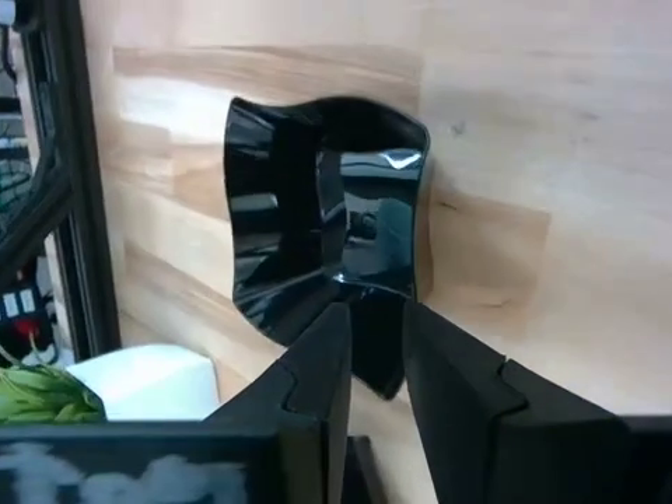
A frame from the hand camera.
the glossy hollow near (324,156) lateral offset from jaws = Left 17 mm.
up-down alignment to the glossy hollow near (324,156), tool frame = Up 30 mm.
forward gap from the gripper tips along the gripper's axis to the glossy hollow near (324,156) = 67 mm.
